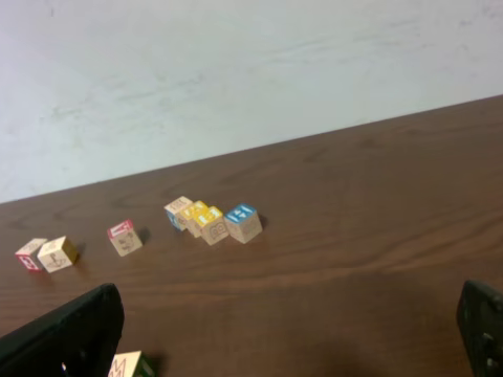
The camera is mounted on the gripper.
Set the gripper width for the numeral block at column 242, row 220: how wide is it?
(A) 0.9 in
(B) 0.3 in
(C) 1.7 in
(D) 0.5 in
C
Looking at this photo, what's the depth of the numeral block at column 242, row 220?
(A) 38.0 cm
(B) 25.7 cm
A
